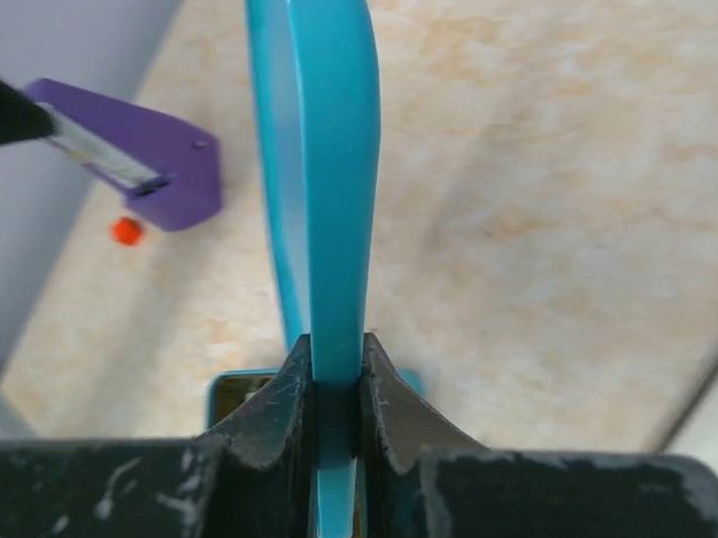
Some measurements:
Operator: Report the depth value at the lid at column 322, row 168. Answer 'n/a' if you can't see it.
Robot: 7.0 cm
